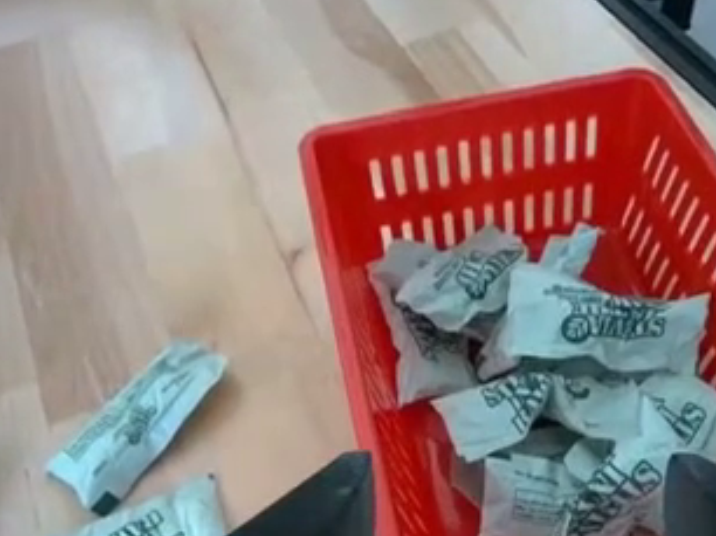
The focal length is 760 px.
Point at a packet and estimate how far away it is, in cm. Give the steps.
Pixel: (122, 441)
Endpoints: (75, 492), (212, 354)
Apparent size = sqrt((212 - 75)**2 + (492 - 354)**2) = 194 px
True size ~ 5.6 cm
Depth = focal length * true size / apparent size = 760 * 5.6 / 194 = 21.9 cm
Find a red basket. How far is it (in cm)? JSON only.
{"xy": [532, 160], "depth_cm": 24.3}
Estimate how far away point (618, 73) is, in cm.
23.1
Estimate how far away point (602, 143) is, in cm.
24.4
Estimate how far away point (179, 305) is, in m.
0.26
